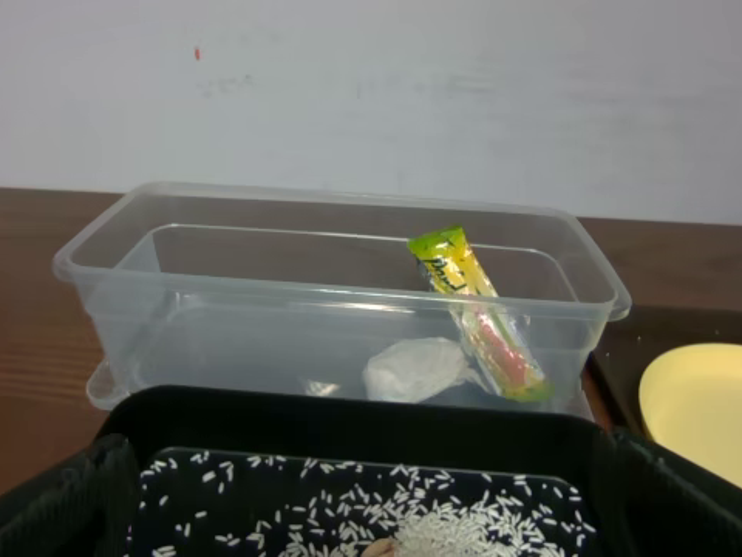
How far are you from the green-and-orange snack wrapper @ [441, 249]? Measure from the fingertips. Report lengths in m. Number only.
0.261
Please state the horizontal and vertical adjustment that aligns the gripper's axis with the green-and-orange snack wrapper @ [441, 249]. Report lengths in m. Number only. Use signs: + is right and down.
[0.055, 0.061]
